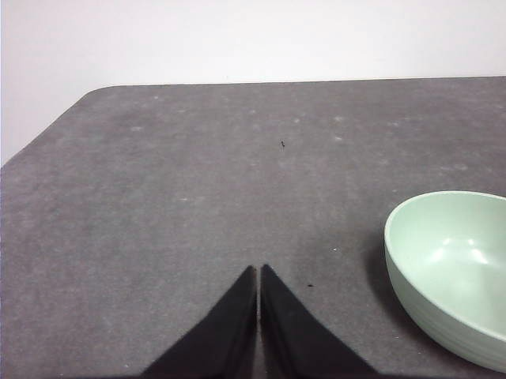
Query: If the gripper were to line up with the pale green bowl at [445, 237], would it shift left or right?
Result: Right, that's it.
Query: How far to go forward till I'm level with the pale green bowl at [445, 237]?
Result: 15.0 centimetres.
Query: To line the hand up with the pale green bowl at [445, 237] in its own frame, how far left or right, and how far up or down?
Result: You'd move 14.7 centimetres to the right and 6.4 centimetres down.
